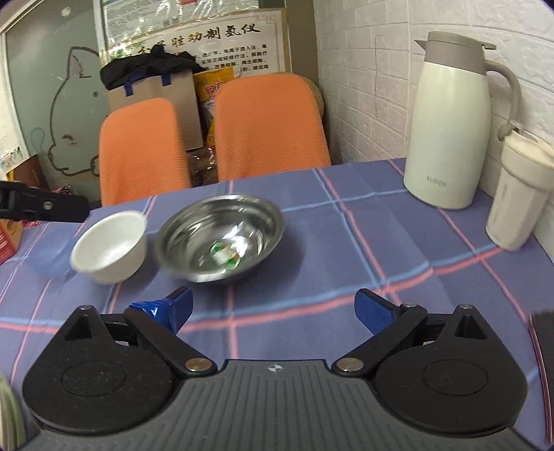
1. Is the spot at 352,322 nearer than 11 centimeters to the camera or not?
no
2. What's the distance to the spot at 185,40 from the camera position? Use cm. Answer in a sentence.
The z-distance from the camera to the spot at 185,40 is 94.7 centimeters.
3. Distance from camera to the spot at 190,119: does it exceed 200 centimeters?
no
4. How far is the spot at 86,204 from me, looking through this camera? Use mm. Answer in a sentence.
Along the camera's viewing axis, the spot at 86,204 is 140 millimeters out.
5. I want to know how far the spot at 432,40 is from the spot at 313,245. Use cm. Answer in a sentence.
The straight-line distance between the spot at 432,40 and the spot at 313,245 is 33.0 centimeters.
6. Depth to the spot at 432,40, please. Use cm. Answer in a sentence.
Relative to the camera, the spot at 432,40 sits at a depth of 23.5 centimeters.
